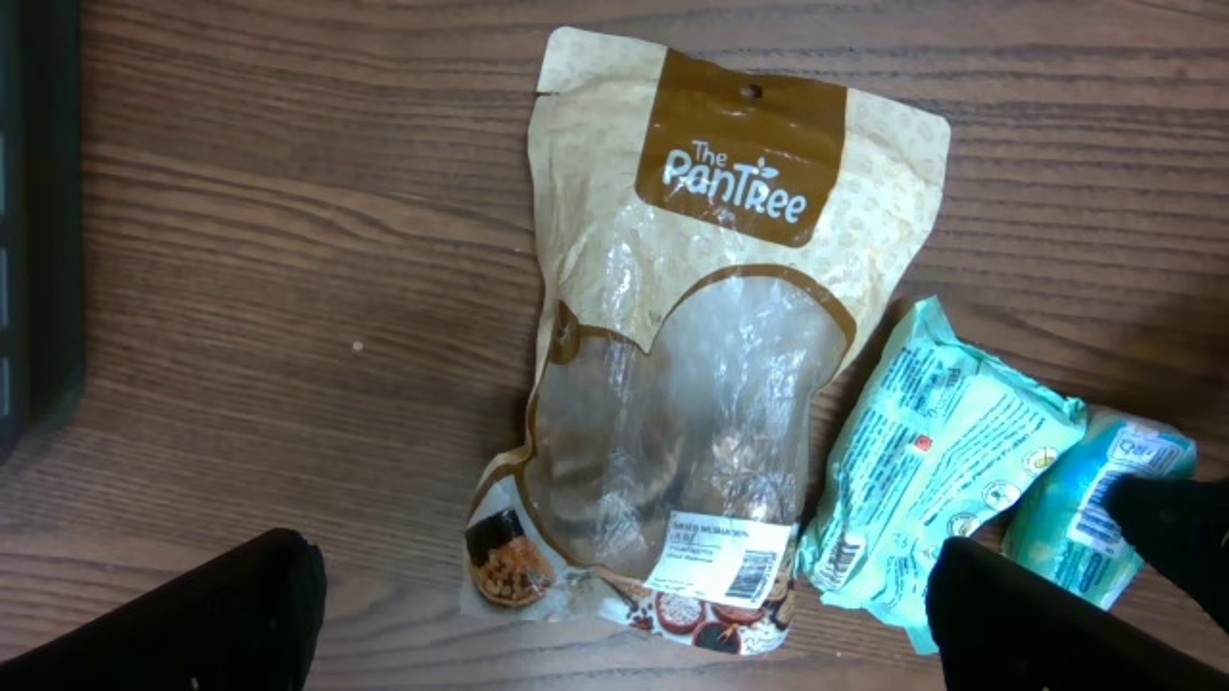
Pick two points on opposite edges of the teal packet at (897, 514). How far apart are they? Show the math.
Actual size ≈ 11.4 cm
Opposite edges: (836, 605), (1001, 362)
Apparent size = √((1001 − 836)² + (605 − 362)²) = 294 px
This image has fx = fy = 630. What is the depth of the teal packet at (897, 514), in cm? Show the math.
Depth = focal length × actual size / apparent size = 630 × 11.4 / 294 = 24.4 cm
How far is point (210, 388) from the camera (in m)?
0.255
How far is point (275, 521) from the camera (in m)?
0.265
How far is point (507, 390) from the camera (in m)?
0.256
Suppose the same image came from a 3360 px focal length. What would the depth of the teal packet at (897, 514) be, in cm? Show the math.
Depth = focal length × actual size / apparent size = 3360 × 11.4 / 294 = 130.3 cm
